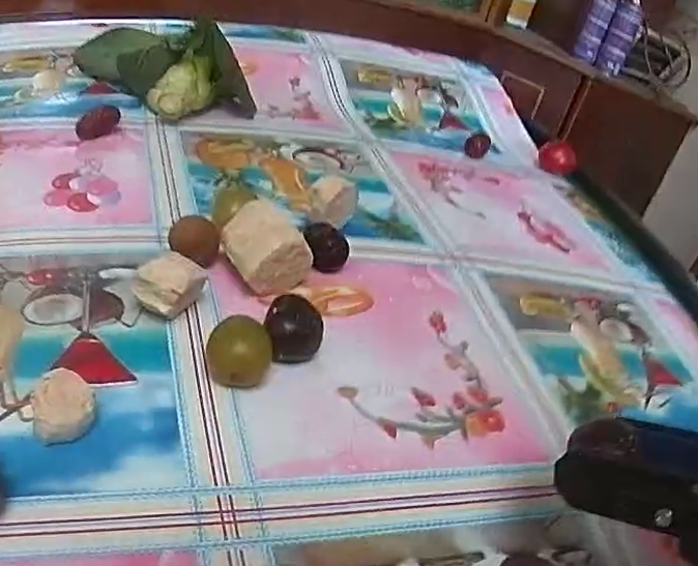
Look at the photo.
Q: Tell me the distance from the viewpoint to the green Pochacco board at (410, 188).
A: There isn't a green Pochacco board in this view.
Q: Depth reading at the red fruit at (557, 156)?
A: 519 mm.
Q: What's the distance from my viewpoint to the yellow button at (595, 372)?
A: The camera can't see the yellow button from here.
Q: Along the viewing direction, how far away is the green fruit at (238, 350)?
A: 216 mm.
Q: From where the camera stands, is the spot at (271, 135) or the spot at (409, 550) closer?
A: The spot at (409, 550).
